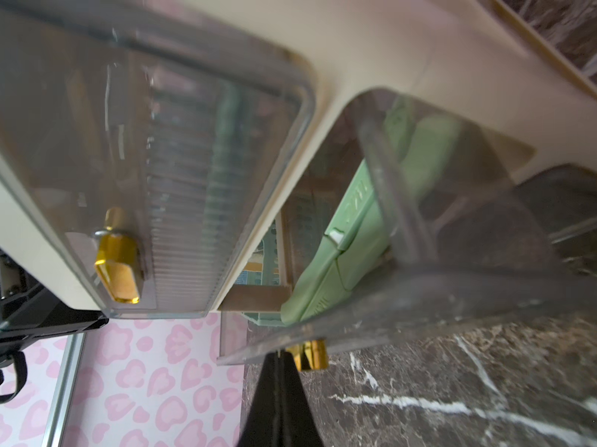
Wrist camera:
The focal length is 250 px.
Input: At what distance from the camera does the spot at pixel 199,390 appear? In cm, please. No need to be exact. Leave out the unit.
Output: 63
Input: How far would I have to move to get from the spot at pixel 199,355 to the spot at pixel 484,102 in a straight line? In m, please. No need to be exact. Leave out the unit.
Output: 0.75
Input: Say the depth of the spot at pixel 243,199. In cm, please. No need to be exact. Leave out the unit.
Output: 8
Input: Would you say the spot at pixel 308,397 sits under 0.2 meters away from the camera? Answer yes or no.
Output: No.
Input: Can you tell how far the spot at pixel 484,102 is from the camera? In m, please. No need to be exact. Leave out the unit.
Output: 0.07
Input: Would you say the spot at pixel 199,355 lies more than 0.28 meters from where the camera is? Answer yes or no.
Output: Yes.
